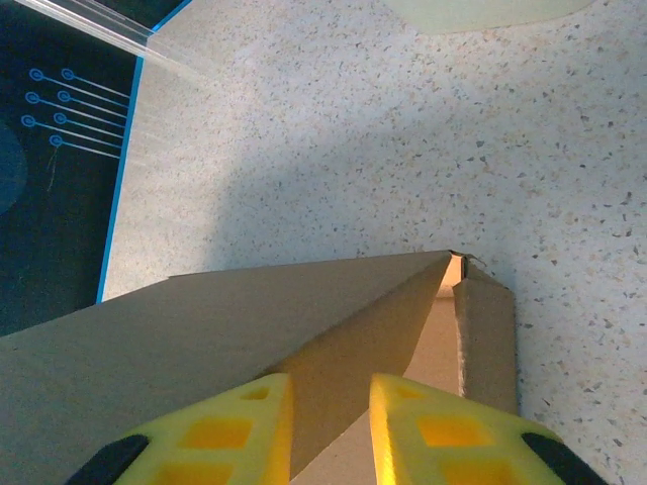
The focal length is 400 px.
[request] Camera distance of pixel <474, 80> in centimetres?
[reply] 21.6 centimetres
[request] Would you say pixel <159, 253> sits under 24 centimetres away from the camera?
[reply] nope
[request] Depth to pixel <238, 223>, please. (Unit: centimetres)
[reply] 36.9 centimetres
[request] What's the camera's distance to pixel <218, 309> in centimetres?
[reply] 16.8 centimetres
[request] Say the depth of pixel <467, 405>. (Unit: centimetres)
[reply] 7.3 centimetres
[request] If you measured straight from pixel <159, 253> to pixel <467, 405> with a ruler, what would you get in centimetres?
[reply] 47.8 centimetres
